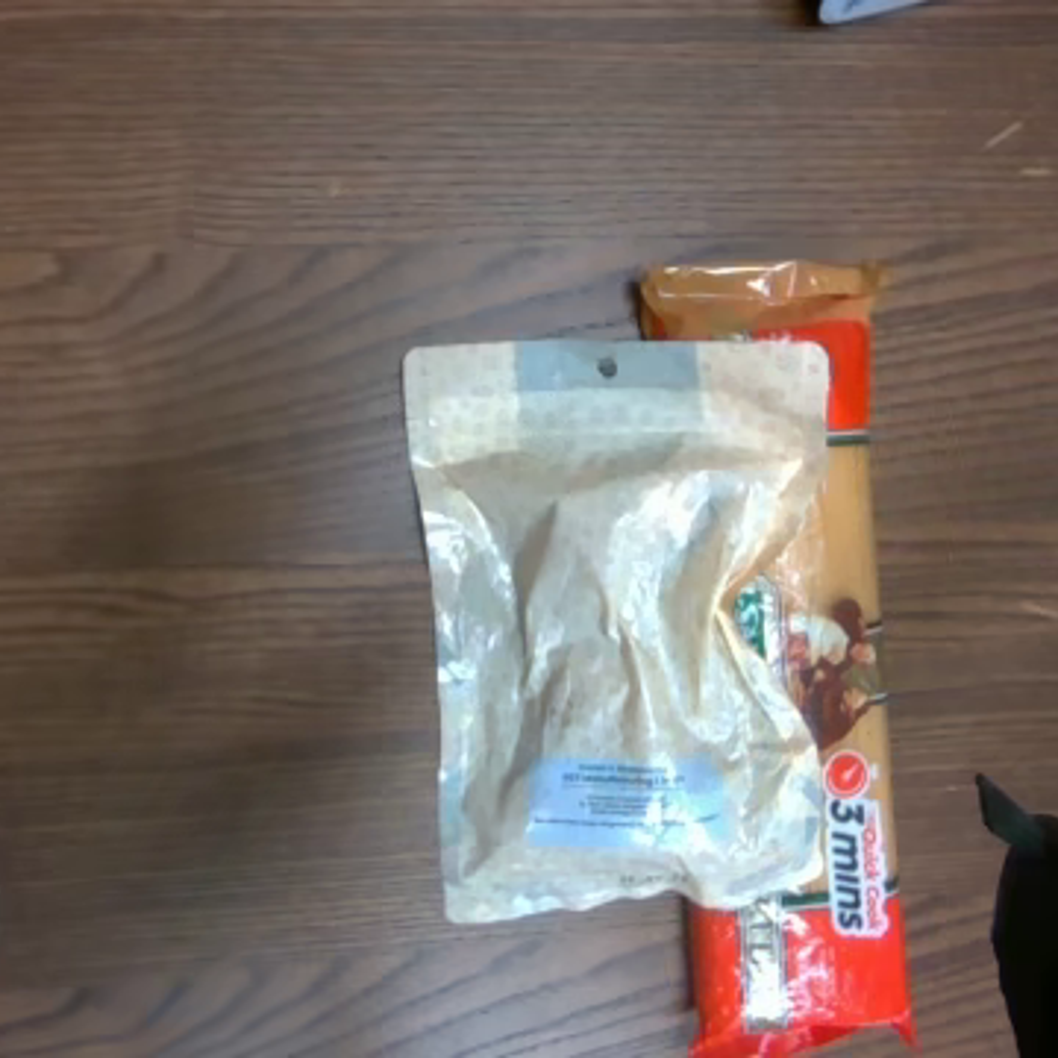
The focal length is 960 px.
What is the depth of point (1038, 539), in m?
0.417
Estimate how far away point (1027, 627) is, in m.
0.418
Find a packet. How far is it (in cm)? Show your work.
Position in the image: (615, 456)
Edge pixels: (614, 345), (646, 894)
Size in pixels = sqrt((646 - 614)^2 + (894 - 345)^2) = 550 px
Physical size ≈ 21.9 cm
Depth = focal length * physical size / size in pixels = 960 * 21.9 / 550 = 38.2 cm
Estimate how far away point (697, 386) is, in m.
0.369
